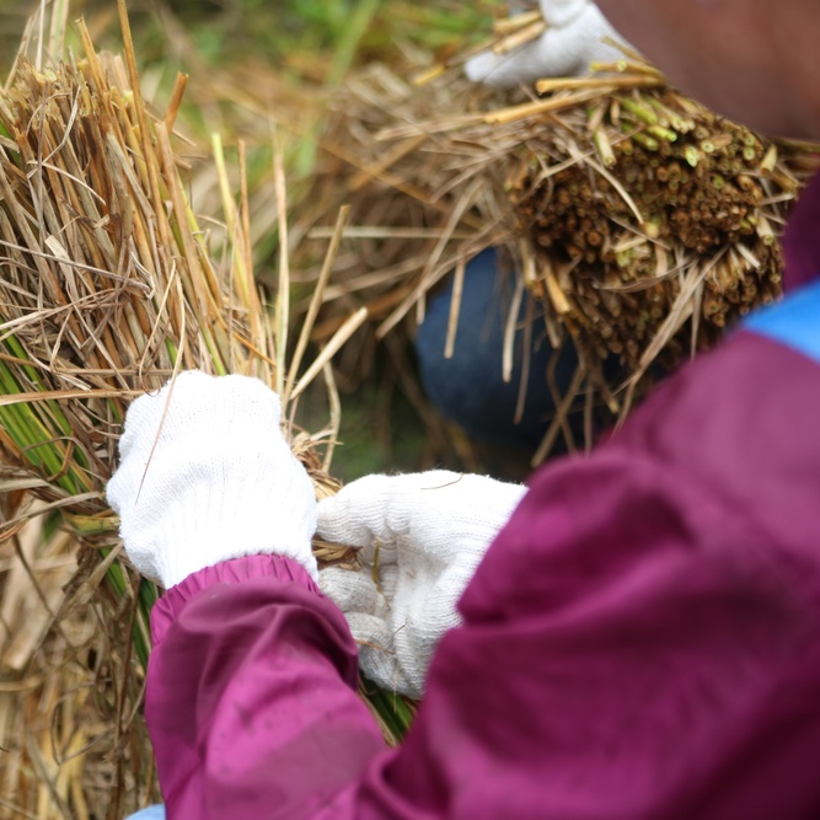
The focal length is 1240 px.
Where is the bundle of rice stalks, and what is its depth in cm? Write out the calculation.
Location: (564, 207)
Edge pixels: (325, 166), (778, 251)
Span in pixels = sqrt((778 - 325)^2 + (251 - 166)^2) = 461 px
Real span: about 32.4 cm
Distance from the camera = focal length * real span / span in pixels = 1240 * 32.4 / 461 = 87.1 cm
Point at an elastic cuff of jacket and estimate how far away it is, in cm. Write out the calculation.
Location: (224, 577)
Edge pixels: (150, 612), (296, 561)
Span in pixels = sqrt((296 - 150)^2 + (612 - 561)^2) = 155 px
Real span: about 7.9 cm
Distance from the camera = focal length * real span / span in pixels = 1240 * 7.9 / 155 = 63.2 cm
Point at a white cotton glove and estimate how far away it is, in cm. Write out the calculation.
Location: (408, 563)
Edge pixels: (366, 676), (445, 472)
Span in pixels = sqrt((445 - 366)^2 + (676 - 472)^2) = 219 px
Real span: about 12.8 cm
Distance from the camera = focal length * real span / span in pixels = 1240 * 12.8 / 219 = 72.5 cm
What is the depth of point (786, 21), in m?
0.485
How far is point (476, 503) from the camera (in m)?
0.711
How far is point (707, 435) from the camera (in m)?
0.449
